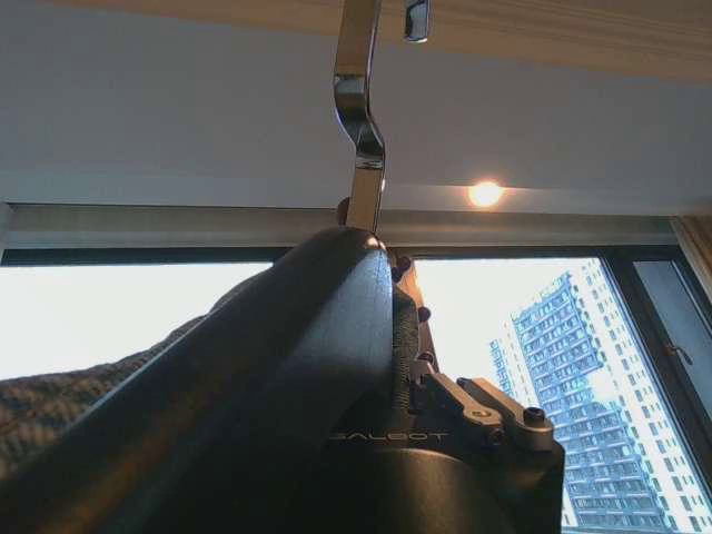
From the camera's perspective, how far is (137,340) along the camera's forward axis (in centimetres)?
130.2

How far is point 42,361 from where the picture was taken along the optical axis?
3.984 ft

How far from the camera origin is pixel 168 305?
1.367 meters

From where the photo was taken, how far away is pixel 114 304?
132.6cm

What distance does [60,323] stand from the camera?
4.152 ft

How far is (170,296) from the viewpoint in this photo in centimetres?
138.1

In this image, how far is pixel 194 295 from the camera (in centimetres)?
140.2

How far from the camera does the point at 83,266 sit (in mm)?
1347

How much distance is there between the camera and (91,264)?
4.424 feet
